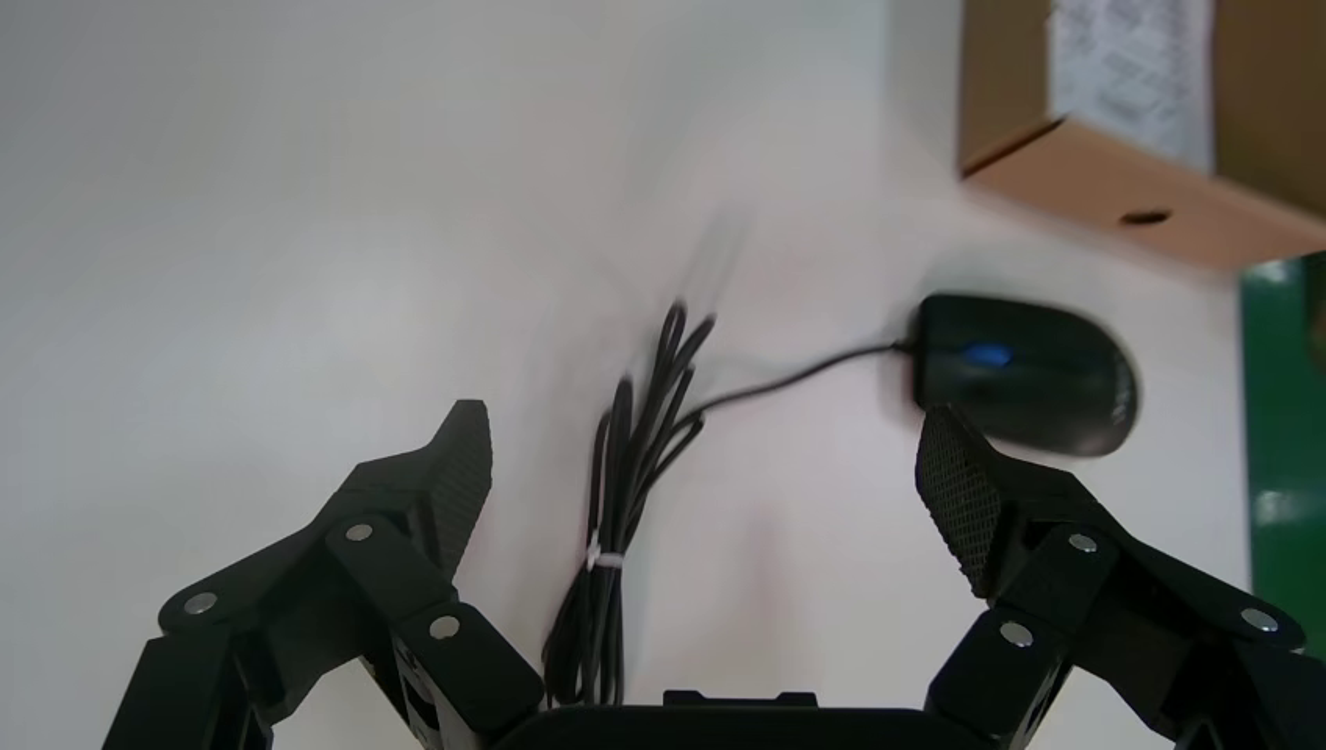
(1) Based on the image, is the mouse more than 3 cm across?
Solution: Yep
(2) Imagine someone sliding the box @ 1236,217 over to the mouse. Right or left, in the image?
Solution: Left
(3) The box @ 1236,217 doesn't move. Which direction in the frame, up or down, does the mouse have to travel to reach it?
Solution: Up
